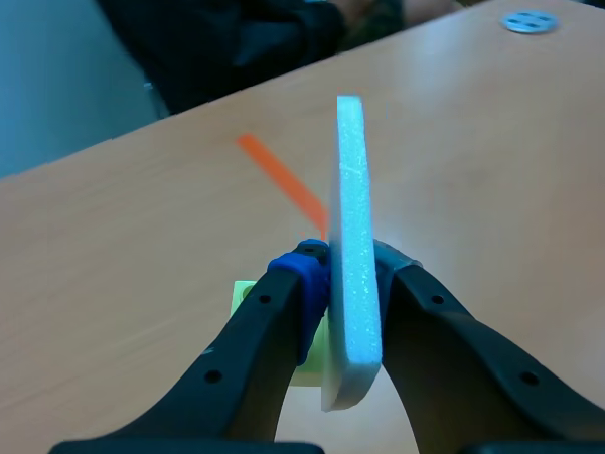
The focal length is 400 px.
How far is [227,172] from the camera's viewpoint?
386 mm

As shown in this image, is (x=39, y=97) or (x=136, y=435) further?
(x=39, y=97)

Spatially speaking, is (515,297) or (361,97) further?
(361,97)

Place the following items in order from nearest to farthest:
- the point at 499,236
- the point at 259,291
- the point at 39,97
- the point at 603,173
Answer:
the point at 259,291, the point at 499,236, the point at 603,173, the point at 39,97

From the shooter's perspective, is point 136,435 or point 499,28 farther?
point 499,28

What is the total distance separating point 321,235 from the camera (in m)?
0.323

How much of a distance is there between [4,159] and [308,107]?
604mm

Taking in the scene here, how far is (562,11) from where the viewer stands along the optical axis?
55.3 cm

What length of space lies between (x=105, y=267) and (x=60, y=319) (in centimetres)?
5.0

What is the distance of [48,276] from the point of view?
0.322 metres

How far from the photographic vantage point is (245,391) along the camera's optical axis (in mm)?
65

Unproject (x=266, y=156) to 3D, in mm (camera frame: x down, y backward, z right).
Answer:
(-70, -397, -36)

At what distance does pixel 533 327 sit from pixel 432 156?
0.596 ft

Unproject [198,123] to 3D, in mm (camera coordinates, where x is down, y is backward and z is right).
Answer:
(-116, -448, -116)

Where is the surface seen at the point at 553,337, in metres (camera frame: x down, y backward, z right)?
(0.072, -0.250, 0.162)

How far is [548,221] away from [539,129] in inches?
4.95

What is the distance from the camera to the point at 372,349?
0.251 ft

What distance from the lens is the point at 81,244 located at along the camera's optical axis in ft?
1.121

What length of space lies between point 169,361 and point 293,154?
22.5 centimetres

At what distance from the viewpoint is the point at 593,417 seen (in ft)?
0.183

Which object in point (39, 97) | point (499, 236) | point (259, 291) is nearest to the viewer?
point (259, 291)

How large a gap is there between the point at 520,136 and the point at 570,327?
0.675 ft

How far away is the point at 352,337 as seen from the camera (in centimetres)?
7.8
